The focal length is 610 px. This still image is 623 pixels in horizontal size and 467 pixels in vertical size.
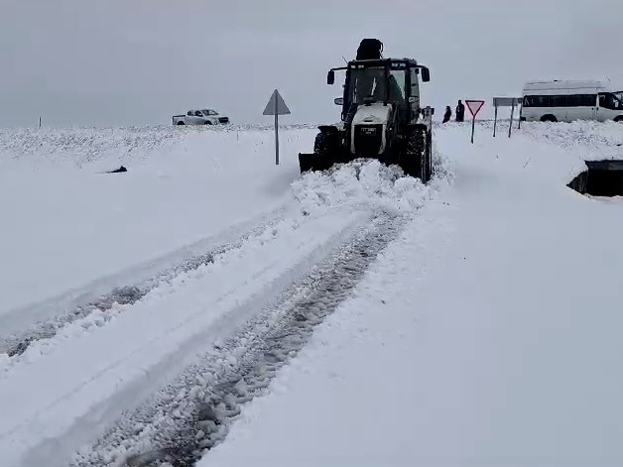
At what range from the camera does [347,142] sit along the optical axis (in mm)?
13108

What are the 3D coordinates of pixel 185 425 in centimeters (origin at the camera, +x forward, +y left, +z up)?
(349, 72, -110)

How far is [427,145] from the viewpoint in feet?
44.6

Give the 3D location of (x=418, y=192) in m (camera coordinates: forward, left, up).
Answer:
(11.50, -1.99, 0.76)

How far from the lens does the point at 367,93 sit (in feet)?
45.7

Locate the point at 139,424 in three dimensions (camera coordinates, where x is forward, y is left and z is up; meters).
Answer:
(3.46, 0.98, -1.09)

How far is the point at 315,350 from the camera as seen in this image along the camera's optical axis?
4.39 meters

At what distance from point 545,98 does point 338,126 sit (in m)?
20.8

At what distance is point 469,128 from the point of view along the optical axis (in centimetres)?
2660

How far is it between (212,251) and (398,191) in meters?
4.86

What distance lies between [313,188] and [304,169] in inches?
74.6

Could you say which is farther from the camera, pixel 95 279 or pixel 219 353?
pixel 95 279

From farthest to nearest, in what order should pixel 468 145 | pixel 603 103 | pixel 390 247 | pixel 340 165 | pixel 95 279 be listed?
pixel 603 103
pixel 468 145
pixel 340 165
pixel 390 247
pixel 95 279

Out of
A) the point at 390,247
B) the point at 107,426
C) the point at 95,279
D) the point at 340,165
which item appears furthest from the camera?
the point at 340,165

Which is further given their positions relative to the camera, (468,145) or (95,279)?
(468,145)

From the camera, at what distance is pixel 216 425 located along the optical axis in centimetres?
347

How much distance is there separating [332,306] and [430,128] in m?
10.5

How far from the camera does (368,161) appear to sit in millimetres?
12369

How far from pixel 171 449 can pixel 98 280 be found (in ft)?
9.87

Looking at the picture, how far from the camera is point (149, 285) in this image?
6.06 m

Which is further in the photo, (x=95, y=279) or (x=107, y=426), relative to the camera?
(x=95, y=279)

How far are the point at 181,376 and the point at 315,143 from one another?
9.75 m

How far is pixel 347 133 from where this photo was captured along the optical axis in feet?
43.1
